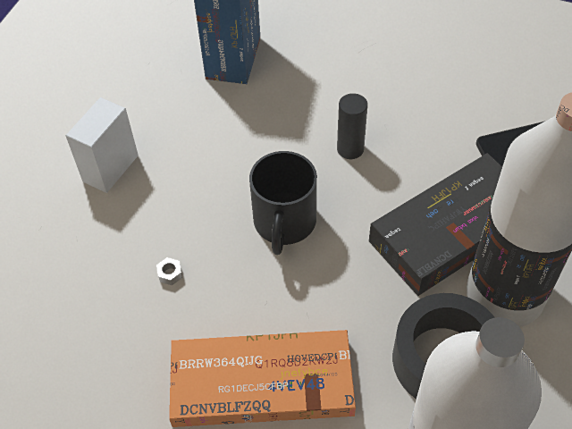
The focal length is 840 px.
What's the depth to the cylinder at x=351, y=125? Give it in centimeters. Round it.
100 cm

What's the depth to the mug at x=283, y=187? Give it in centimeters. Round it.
101 cm

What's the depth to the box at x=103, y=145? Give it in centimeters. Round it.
98 cm

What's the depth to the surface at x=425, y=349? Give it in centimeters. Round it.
90 cm

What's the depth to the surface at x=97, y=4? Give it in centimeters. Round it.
123 cm

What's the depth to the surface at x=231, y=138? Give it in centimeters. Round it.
107 cm

